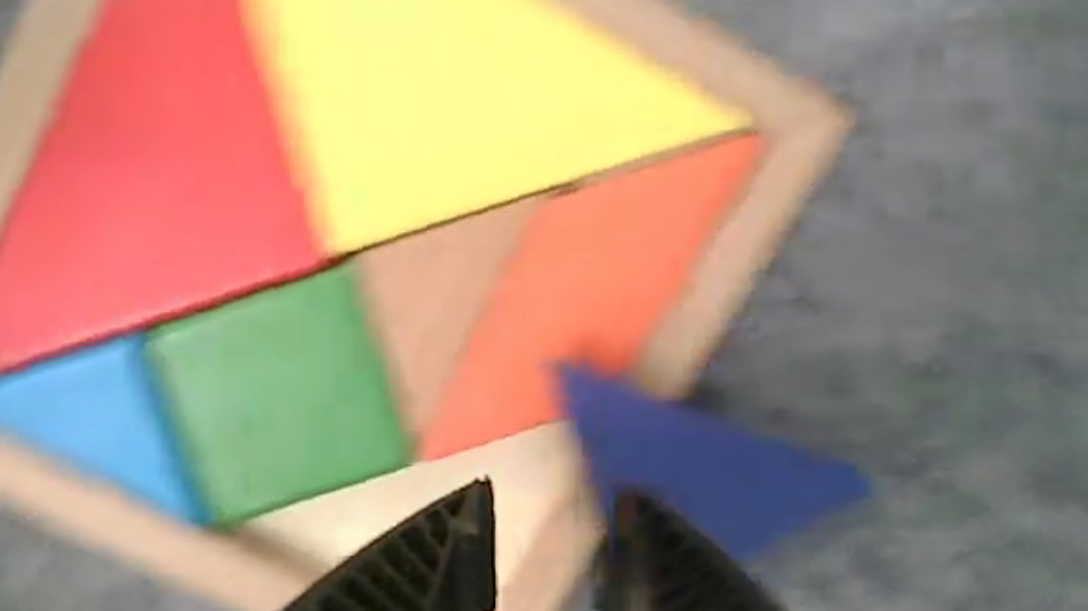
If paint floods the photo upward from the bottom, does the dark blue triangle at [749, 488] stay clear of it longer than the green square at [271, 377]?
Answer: no
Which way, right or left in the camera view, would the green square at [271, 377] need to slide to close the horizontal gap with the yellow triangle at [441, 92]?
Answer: right
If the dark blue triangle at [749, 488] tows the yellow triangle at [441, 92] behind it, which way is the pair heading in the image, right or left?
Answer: right
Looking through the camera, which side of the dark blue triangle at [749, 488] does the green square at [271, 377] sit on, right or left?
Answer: left
